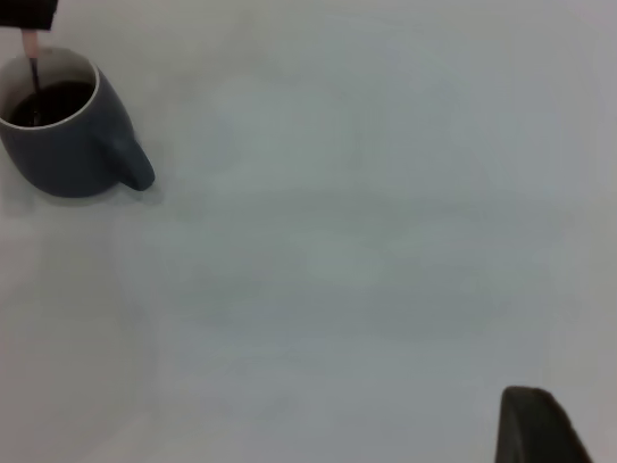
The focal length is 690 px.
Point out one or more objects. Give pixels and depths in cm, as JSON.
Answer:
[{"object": "cup", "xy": [63, 155], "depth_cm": 52.0}]

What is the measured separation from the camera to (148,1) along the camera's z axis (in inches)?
26.81

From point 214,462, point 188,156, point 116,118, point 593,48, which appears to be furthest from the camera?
point 593,48

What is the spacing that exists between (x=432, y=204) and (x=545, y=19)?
0.245 meters

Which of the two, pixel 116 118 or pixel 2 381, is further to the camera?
pixel 116 118

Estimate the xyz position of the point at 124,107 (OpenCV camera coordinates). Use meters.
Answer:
(-0.148, -0.099, 0.562)

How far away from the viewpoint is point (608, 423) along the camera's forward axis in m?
0.472

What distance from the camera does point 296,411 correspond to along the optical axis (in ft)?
1.565

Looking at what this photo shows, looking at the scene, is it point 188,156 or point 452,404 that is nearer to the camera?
point 452,404

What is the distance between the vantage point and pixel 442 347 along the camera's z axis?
1.643 feet

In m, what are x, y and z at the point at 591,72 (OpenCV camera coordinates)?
(0.258, -0.145, 0.636)

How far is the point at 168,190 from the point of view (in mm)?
570

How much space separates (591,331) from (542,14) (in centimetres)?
32.9

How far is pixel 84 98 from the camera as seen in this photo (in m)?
0.537

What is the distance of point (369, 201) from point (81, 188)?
9.11 inches

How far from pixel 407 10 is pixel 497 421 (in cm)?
40.1

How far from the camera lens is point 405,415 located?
1.560ft

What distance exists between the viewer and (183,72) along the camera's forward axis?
2.084 ft
